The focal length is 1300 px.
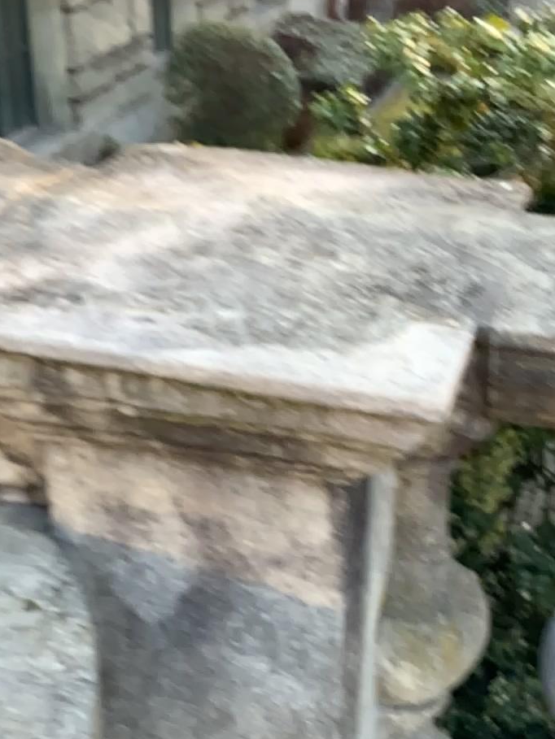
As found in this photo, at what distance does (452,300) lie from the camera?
1.28 m

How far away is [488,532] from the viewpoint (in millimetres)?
2358

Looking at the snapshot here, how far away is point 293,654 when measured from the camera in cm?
140

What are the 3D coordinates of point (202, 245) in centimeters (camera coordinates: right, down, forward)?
(-8, -13, 139)

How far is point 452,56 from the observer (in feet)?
7.98

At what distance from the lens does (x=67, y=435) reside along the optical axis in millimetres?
1316

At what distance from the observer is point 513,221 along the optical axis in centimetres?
155

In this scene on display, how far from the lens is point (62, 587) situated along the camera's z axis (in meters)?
1.29

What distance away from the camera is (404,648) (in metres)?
1.55

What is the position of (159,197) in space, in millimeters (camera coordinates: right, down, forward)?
(-134, -196, 1542)

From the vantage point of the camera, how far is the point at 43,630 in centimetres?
121

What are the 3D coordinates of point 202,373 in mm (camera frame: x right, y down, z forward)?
(-65, 5, 1152)
